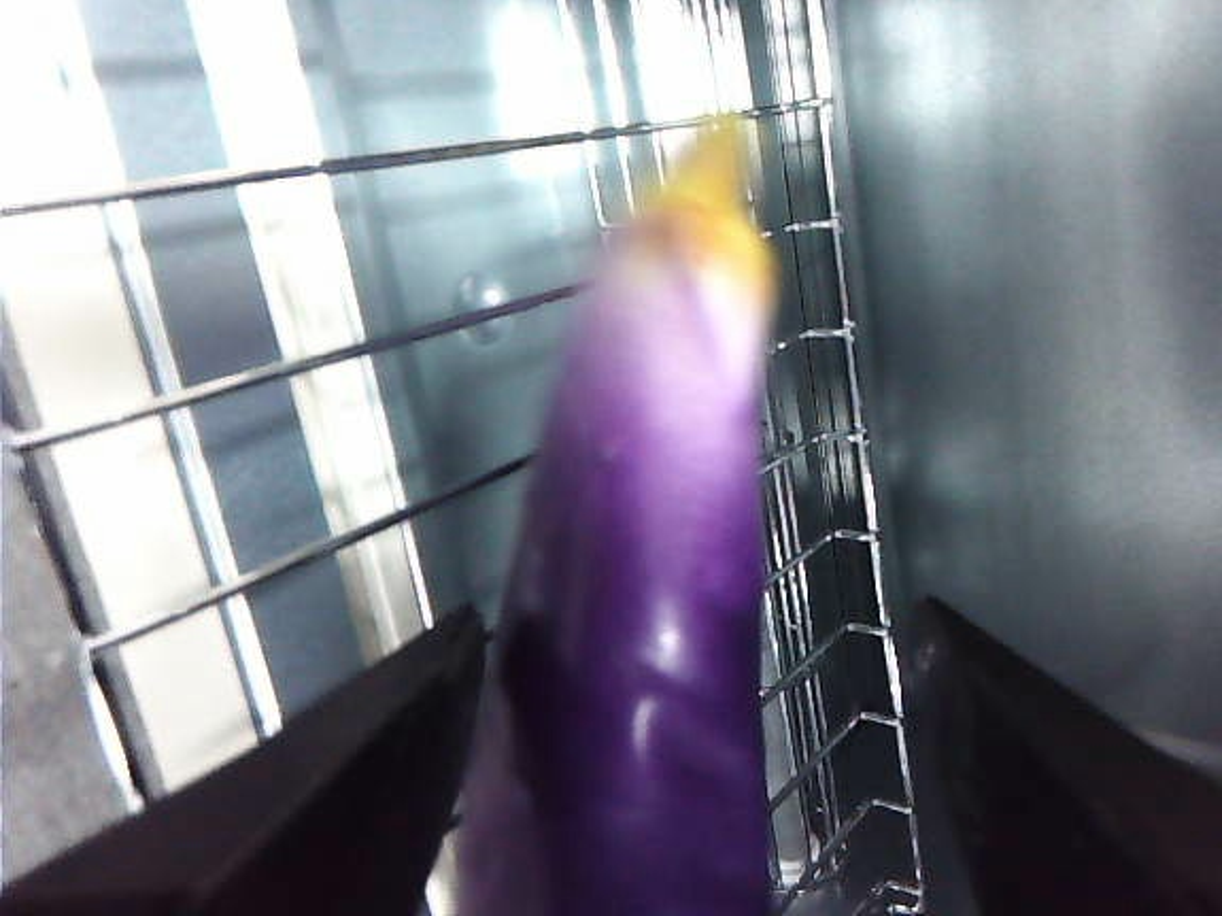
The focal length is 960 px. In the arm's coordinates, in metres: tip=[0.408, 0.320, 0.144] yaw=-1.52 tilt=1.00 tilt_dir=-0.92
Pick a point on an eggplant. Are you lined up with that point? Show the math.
Eggplant: pixel (640, 619)
Where the gripper would land if it went straight down: (704, 633)
Gap right in the picture ~ -0.014 m
Gap up in the picture ~ 0.003 m
Picture right, in the arm's axes = (cos(yaw), sin(yaw)) = (cos(-1.52), sin(-1.52)) = (0.051, -0.999)
Picture up, in the arm's axes = (-sin(yaw), cos(yaw)) = (0.999, 0.051)
Move = gap right * picture right + gap up * picture up = -0.014 * (0.051, -0.999) + 0.003 * (0.999, 0.051) = (0.002, 0.014) m
Target = tip + move = (0.408, 0.320) + (0.002, 0.014) = (0.410, 0.334) m
Length of the move = sqrt(0.002**2 + 0.014**2) = 0.014 m
Lined up (within 0.02 m)? 0.014 < 0.02, so yes
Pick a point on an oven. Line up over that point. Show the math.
Oven: pixel (1040, 281)
Where the gripper would land if it went straight down: (704, 633)
Gap right in the picture ~ 0.148 m
Gap up in the picture ~ 0.078 m
Picture right, in the arm's axes = (cos(yaw), sin(yaw)) = (cos(-1.52), sin(-1.52)) = (0.051, -0.999)
Picture up, in the arm's axes = (-sin(yaw), cos(yaw)) = (0.999, 0.051)
Move = gap right * picture right + gap up * picture up = 0.148 * (0.051, -0.999) + 0.078 * (0.999, 0.051) = (0.085, -0.144) m
Target = tip + move = (0.408, 0.320) + (0.085, -0.144) = (0.493, 0.176) m
Length of the move = sqrt(0.085**2 + (-0.144)**2) = 0.167 m
Lined up before the move (within 0.02 m)? 0.167 >= 0.02, so no
